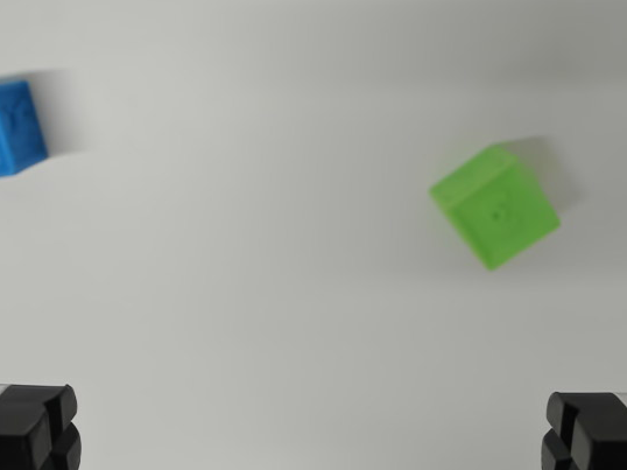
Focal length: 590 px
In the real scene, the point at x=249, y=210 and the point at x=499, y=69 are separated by 19.3 cm, point to point.
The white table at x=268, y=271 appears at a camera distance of 43.3 cm.
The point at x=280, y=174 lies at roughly 41.2 cm from the camera.
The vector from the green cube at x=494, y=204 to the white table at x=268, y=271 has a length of 16.6 cm.
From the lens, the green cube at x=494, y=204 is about 36.9 cm away.
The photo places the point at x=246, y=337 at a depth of 44.9 cm.
